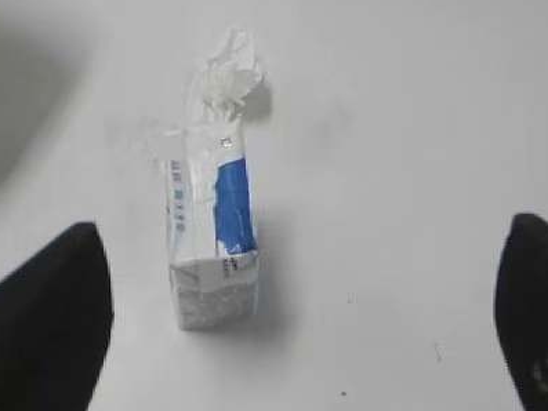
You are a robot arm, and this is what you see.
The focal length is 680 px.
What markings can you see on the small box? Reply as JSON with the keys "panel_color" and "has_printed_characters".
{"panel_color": "blue", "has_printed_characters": true}
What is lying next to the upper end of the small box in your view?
A crumpled piece of white tissue or paper is next to it.
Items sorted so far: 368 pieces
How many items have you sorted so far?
368 pieces
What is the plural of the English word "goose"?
Geese
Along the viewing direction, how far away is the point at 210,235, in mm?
271 millimeters
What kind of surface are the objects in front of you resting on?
A plain, whitish flat surface
